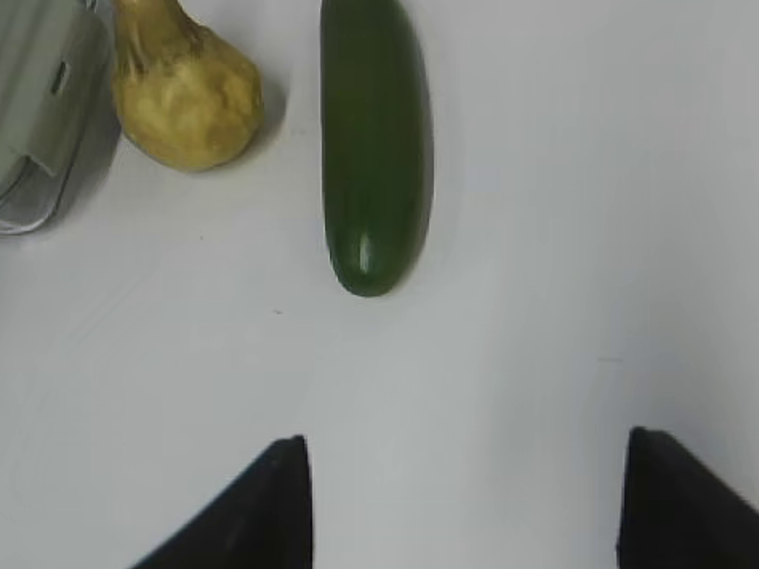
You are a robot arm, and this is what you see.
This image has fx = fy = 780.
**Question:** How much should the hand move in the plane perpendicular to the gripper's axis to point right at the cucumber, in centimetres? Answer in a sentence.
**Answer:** The offset is 3.5 centimetres to the left and 0.7 centimetres up.

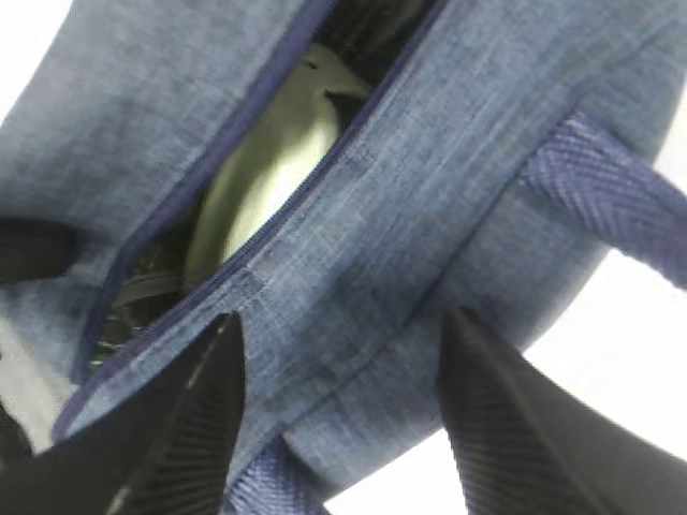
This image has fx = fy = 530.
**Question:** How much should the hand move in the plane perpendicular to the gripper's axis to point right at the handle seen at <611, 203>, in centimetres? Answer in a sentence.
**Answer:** The offset is 5.8 centimetres to the right and 3.3 centimetres up.

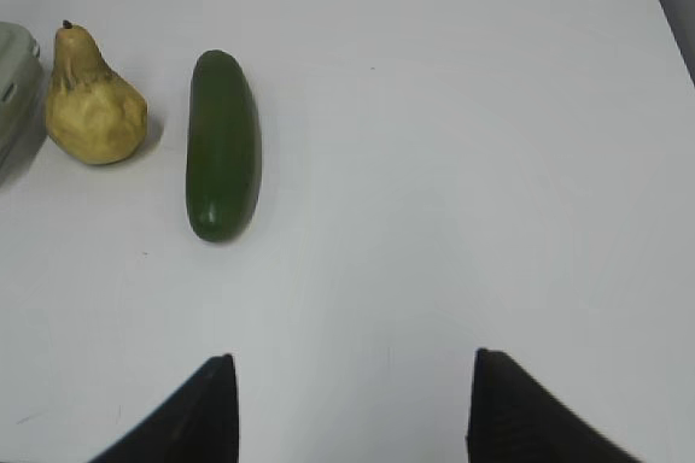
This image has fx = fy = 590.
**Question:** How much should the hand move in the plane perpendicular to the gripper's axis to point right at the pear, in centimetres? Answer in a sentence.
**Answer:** The offset is 16.6 centimetres to the left and 1.0 centimetres up.

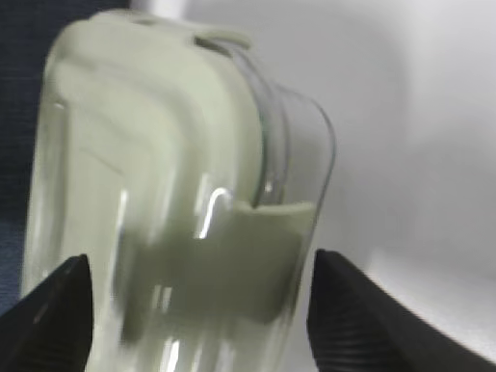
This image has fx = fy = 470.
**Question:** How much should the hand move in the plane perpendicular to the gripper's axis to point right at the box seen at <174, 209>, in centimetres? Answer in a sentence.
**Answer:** The offset is 0.6 centimetres to the left and 2.5 centimetres up.

